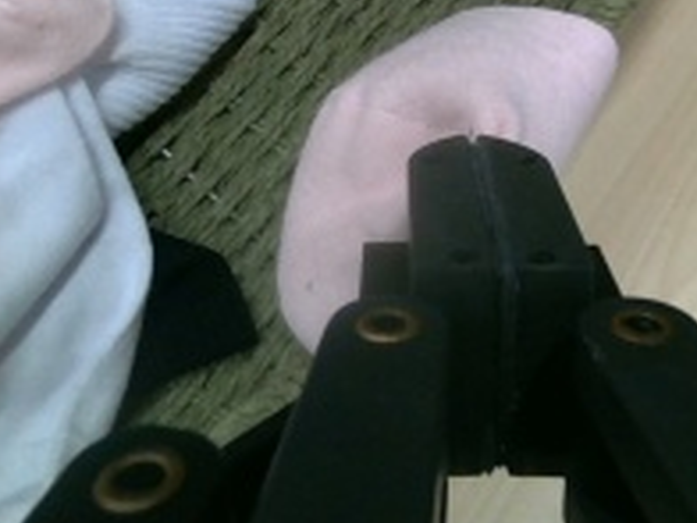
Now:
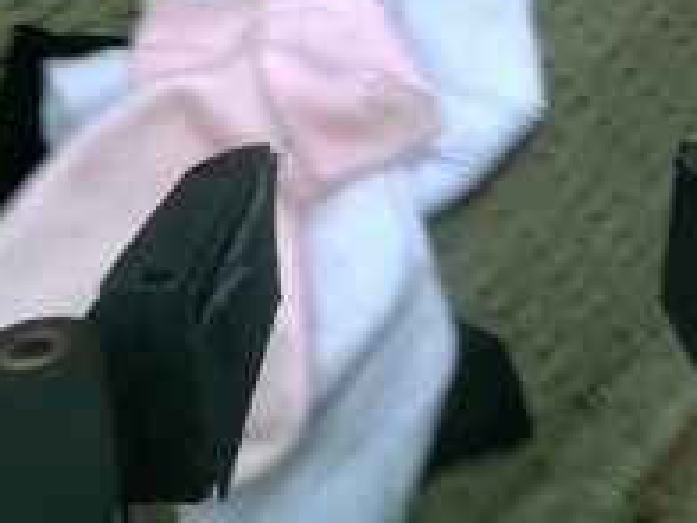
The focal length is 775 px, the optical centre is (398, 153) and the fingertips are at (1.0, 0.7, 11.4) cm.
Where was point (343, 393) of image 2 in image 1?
[25, 332]
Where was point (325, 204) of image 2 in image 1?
out of view
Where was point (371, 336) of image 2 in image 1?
[52, 270]
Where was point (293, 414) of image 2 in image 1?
out of view
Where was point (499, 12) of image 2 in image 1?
out of view
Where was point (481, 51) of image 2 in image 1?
out of view
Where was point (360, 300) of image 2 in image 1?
[34, 236]
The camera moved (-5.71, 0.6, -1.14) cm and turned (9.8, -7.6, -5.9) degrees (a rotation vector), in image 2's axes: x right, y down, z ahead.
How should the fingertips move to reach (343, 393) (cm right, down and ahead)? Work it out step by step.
Match in image 1: (25, 332)
Lens distortion: small
Corrected for the turn = (25, 332) rotated by (-9.8, 7.6, 5.9) degrees = (107, 429)
Parallax in x = 107 - 343 = -236 px
Pixels from centre = 107 - 398 = -291 px
Depth = (focal length * move right - pixels from centre * move ahead) / parallax = (775 * (-5.71) - (-291) * (-1.14)) / (-236) = (-4425.25 - 331.74) / (-236) = -4756.99 / (-236) = 20.2 cm
Right of the camera = (x - centre x) * depth / focal length = (343 - 398) * 20.2 / 775 = -1.4 cm
Down from the camera = (y - centre y) * depth / focal length = (393 - 153) * 20.2 / 775 = 6.3 cm
From the fingertips = (right, down, depth) - fingertips = (-1.4, 6.3, 20.2) - (1.0, 0.7, 11.4) = (-2.4, 5.6, 8.8) cm
Would closing now pinch that exact spot? no
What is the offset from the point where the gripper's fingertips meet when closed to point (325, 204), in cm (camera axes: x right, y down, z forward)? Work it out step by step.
Match in image 1: out of view, so can't triangulate
Depth by eye ≈ 21.3 cm
Right of the camera = (x - centre x) * depth / focal length = (325 - 398) * 21.3 / 775 = -2.0 cm
Down from the camera = (y - centre y) * depth / focal length = (204 - 153) * 21.3 / 775 = 1.4 cm
From the fingertips = (right, down, depth) - fingertips = (-2.0, 1.4, 21.3) - (1.0, 0.7, 11.4) = (-3.0, 0.7, 9.9) cm
Would closing now pinch that exact spot? no
